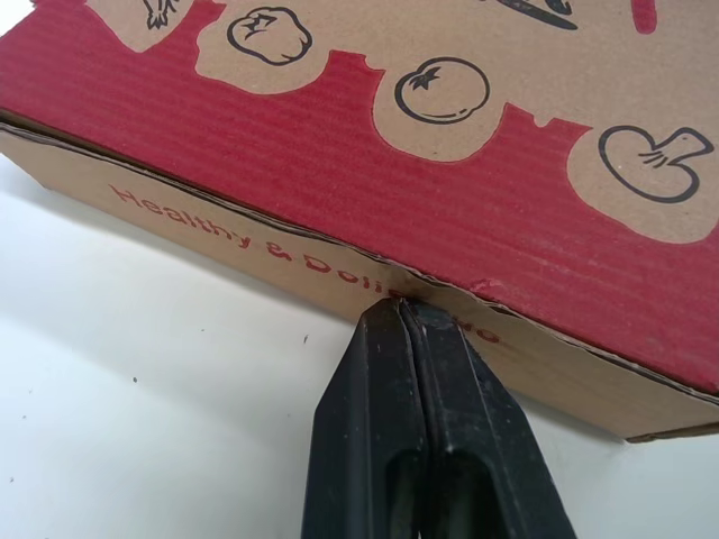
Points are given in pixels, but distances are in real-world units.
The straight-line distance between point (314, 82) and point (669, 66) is 3.4 in.
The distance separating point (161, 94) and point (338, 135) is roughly 1.8 in.
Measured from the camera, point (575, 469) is 4.3 in away.
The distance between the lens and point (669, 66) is 4.2 in.
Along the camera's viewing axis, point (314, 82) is 4.2 in out.
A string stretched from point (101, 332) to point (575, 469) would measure 5.2 in.
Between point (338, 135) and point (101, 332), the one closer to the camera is point (338, 135).
